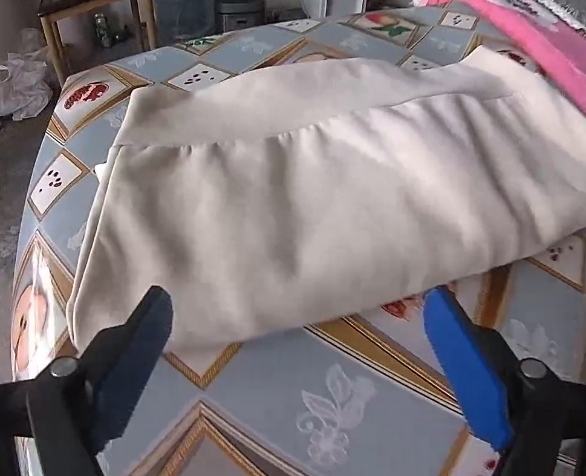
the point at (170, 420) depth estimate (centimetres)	19
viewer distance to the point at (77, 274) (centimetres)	20
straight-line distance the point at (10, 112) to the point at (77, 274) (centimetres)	139
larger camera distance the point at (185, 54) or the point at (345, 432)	point at (185, 54)
